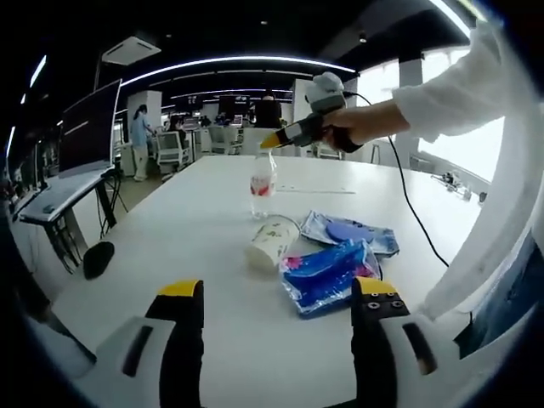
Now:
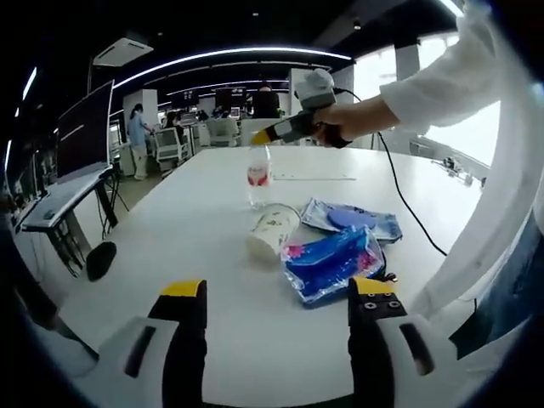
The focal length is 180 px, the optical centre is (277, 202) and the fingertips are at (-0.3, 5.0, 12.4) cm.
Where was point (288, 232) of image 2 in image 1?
[287, 244]
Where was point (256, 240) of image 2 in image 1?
[255, 250]
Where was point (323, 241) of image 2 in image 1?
[321, 254]
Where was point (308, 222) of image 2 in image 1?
[307, 234]
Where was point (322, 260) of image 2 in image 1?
[320, 272]
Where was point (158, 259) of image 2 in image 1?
[156, 262]
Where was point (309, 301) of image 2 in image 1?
[306, 311]
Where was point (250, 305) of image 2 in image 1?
[247, 313]
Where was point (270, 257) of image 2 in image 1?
[269, 267]
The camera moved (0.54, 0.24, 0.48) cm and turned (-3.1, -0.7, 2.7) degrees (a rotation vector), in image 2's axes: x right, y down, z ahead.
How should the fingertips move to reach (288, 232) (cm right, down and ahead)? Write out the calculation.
Match in image 1: (287, 244)
Lens distortion: small
Without the rotation = (287, 244) rotated by (3.1, 0.7, -2.7) degrees = (291, 233)
Disparity in x = 291 - 288 = 3 px, too small to triangulate
Depth by eye ≈ 27.4 cm
Right of the camera = (x - centre x) · depth / focal length = (288 - 277) · 27.4 / 180 = 1.7 cm
Down from the camera = (y - centre y) · depth / focal length = (232 - 202) · 27.4 / 180 = 4.6 cm
Offset = (right, down, depth) - fingertips = (1.7, 4.6, 27.4) - (-0.3, 5.0, 12.4) = (2.0, -0.4, 15.0) cm
Between the fingers? no
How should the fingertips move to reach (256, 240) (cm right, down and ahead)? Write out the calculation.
Match in image 1: (255, 250)
Lens distortion: small
Without the rotation = (255, 250) rotated by (3.1, 0.7, -2.7) degrees = (260, 241)
Disparity in x = 260 - 256 = 4 px, too small to triangulate
Depth by eye ≈ 25.5 cm
Right of the camera ≈ -3.1 cm
Down from the camera ≈ 5.5 cm
Offset = (right, down, depth) - fingertips = (-3.1, 5.5, 25.5) - (-0.3, 5.0, 12.4) = (-2.8, 0.5, 13.1) cm
Between the fingers? no
